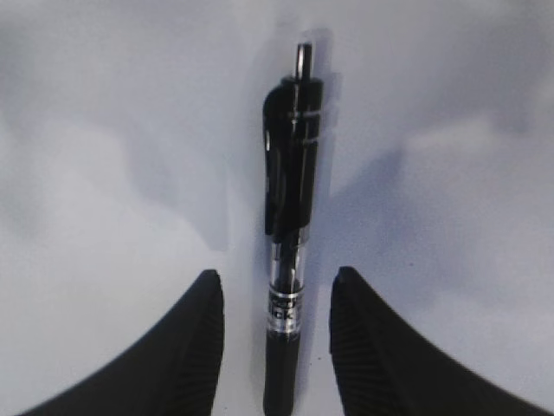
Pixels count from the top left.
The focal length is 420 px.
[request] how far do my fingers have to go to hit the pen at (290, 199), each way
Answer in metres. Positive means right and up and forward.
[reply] (0.005, 0.020, 0.012)
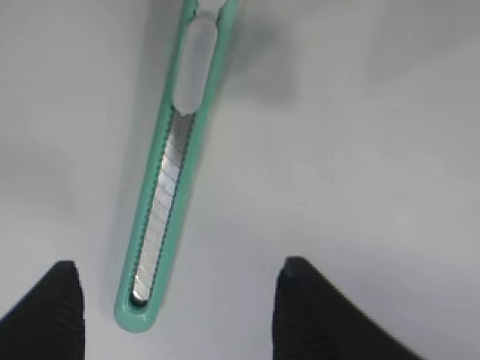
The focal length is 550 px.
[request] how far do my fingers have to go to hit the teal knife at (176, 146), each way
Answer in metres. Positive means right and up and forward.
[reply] (0.002, 0.004, 0.063)
